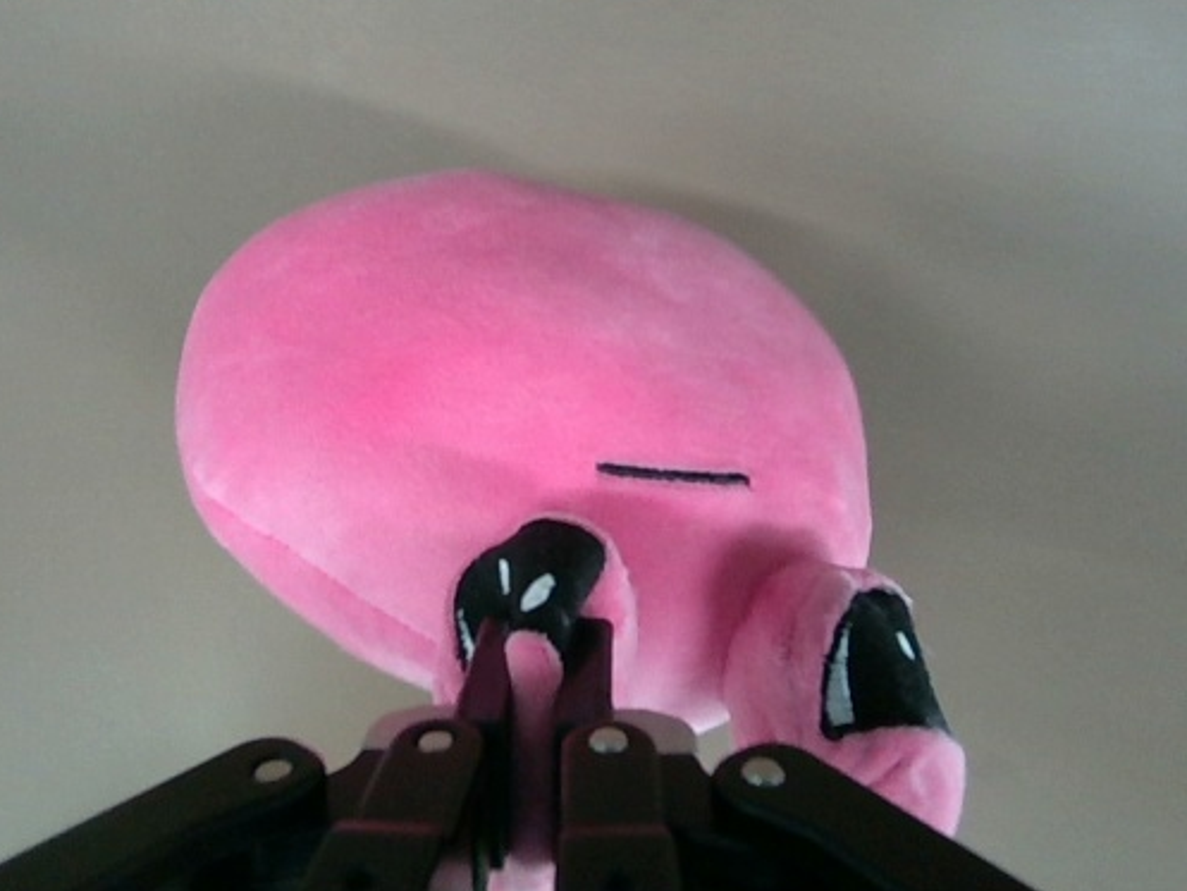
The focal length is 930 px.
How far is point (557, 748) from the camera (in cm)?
12.5
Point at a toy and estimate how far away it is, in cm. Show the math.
Pixel: (476, 395)
Edges: (177, 401), (867, 530)
Size in pixels = sqrt((867 - 177)**2 + (530 - 401)**2) = 702 px
Real size ~ 14.7 cm
Depth = focal length * real size / size in pixels = 930 * 14.7 / 702 = 19.5 cm
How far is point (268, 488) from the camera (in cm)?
18.6
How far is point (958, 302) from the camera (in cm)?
41.1
